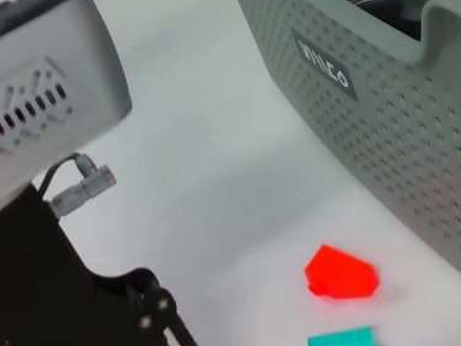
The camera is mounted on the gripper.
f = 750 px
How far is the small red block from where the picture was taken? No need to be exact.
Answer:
In this image, the depth of the small red block is roughly 380 millimetres.
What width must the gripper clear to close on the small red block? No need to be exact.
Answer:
The real width of the small red block is roughly 22 millimetres.
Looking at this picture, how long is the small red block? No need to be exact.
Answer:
The longest measurement of the small red block is around 35 millimetres.
